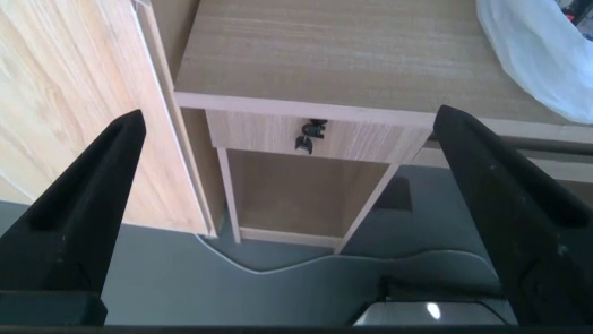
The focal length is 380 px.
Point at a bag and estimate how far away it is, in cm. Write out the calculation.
Location: (559, 66)
Opposite edges: (500, 61), (559, 11)
Size in pixels = sqrt((559 - 500)^2 + (61 - 11)^2) = 77 px
Actual size: about 7.9 cm
Depth = focal length * actual size / size in pixels = 380 * 7.9 / 77 = 39.0 cm
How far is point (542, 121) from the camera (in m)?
0.42
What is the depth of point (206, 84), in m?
0.45
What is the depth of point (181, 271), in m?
1.04
